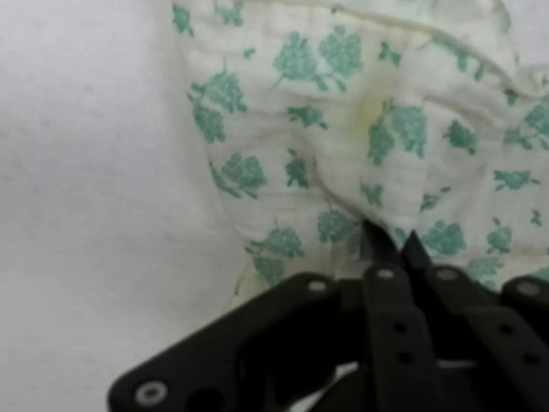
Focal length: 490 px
[request] What's the camera's distance to point (336,104) (cm)? Just the number.
[reply] 14.9
[request] Please give distance of point (293,1) from point (26,364). Measure in cm. Just the number.
[reply] 20.9
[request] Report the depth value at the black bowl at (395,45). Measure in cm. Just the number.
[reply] not visible
[request] towel visible? Answer yes or no.
[reply] yes
